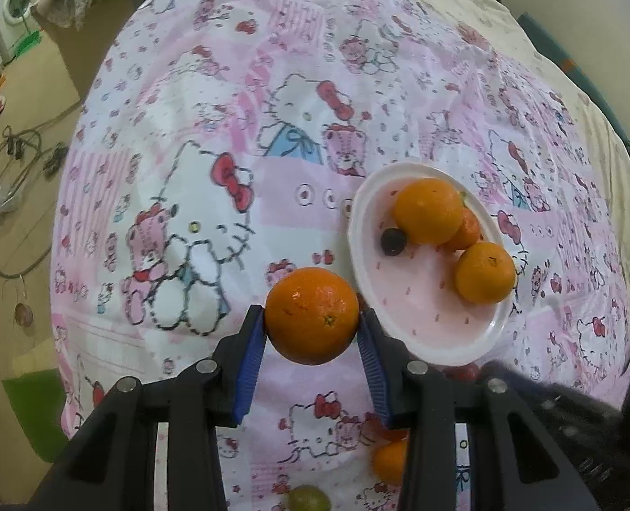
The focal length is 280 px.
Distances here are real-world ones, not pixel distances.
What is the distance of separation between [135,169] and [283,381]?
200 millimetres

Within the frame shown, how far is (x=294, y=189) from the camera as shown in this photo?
215mm

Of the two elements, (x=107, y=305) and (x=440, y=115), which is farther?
(x=440, y=115)

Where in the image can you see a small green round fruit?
[308, 501]

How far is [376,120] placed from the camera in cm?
26.7

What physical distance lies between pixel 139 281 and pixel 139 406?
0.13 metres

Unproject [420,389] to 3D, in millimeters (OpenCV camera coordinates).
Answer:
(30, 38, 68)

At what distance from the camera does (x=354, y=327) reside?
0.11 m

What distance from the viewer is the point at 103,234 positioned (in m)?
0.17

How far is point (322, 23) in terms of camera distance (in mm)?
308

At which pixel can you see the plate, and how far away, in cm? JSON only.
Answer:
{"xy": [435, 342], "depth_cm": 21.0}

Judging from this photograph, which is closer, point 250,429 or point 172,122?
point 250,429

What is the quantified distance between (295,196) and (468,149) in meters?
0.26

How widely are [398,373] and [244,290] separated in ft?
0.41

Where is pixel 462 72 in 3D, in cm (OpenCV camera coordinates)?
(26.6, -32.3, 36.0)

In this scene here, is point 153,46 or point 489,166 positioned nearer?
point 153,46

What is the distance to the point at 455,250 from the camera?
10.02 inches

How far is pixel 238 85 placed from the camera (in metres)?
0.23

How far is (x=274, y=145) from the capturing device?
220 mm
